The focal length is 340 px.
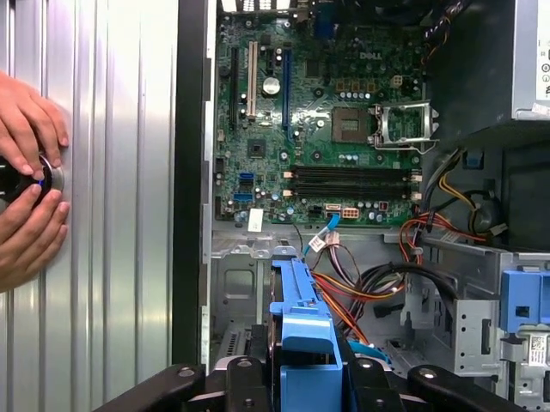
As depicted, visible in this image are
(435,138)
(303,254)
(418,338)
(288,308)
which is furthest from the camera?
(418,338)

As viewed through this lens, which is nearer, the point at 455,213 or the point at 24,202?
the point at 24,202

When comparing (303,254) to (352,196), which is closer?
(303,254)

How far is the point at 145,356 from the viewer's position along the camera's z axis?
424 mm

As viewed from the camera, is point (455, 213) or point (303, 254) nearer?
point (303, 254)

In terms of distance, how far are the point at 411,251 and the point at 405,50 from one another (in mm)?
240

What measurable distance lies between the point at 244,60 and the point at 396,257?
0.300 meters

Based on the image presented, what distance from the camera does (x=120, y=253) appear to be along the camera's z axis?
421 mm

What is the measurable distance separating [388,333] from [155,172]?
1.163 ft

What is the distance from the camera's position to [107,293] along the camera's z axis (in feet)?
1.384

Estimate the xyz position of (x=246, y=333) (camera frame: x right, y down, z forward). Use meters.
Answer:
(-0.035, 0.147, 0.407)

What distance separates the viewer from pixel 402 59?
0.402 metres

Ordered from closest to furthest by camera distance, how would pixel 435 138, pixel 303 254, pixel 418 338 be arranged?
pixel 303 254, pixel 435 138, pixel 418 338

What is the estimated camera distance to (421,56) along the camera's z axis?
0.402 metres

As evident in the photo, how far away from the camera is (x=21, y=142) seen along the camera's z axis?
36.1cm

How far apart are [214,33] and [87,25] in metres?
0.264

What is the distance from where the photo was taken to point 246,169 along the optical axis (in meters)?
0.402

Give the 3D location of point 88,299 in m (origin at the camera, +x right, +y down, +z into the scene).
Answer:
(-0.234, 0.111, 0.421)

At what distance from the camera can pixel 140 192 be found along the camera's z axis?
0.420 m

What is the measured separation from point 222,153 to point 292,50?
0.148 metres

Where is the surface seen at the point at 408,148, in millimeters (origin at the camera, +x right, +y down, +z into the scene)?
(155, -72, 393)

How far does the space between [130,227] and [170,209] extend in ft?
0.183

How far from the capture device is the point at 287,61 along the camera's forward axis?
0.397 meters
